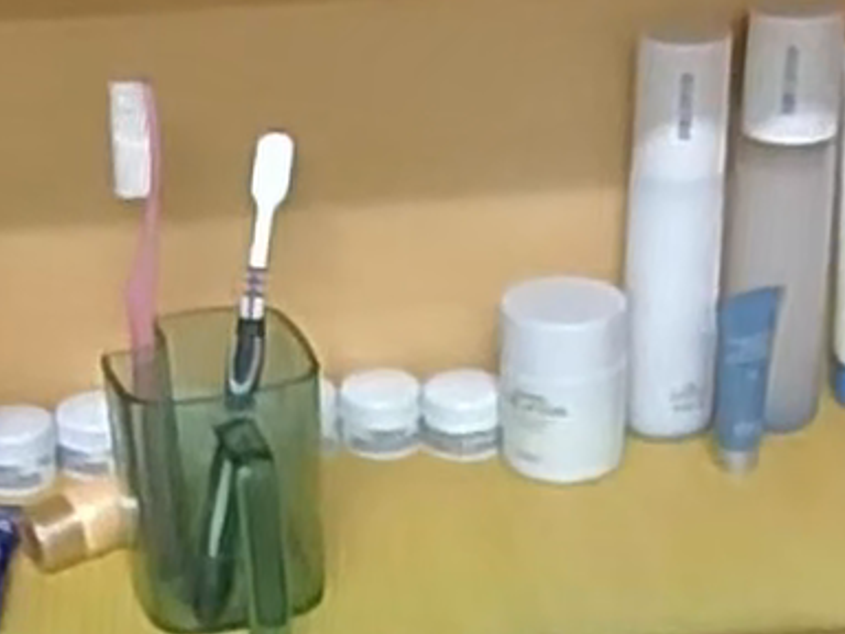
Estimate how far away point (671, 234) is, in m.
0.696
